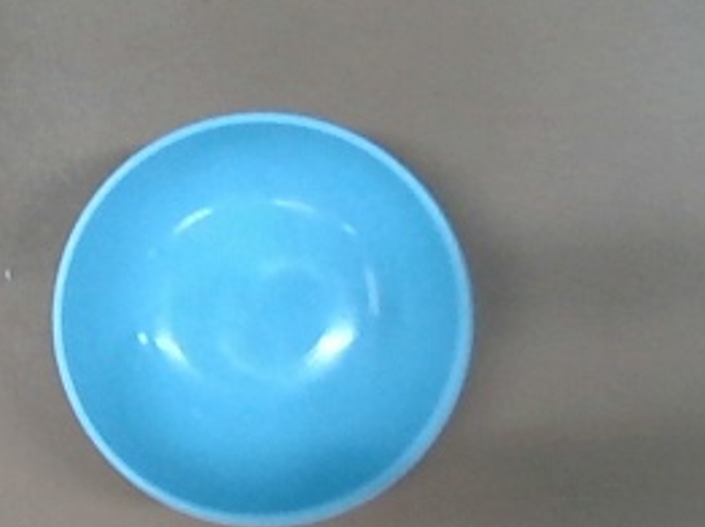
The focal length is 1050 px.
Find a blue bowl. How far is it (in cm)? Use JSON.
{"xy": [265, 289], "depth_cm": 37.4}
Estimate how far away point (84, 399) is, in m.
0.348
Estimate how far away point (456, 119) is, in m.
0.379
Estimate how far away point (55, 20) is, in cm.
38.0
